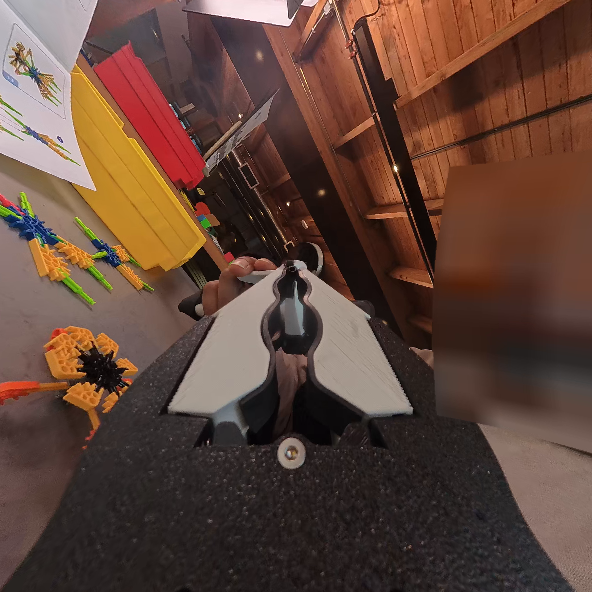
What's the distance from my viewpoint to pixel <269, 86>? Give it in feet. Around 11.6 feet.
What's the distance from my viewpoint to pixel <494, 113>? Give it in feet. Around 7.1 feet.
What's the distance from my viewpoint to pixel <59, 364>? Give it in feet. Around 0.4 feet.
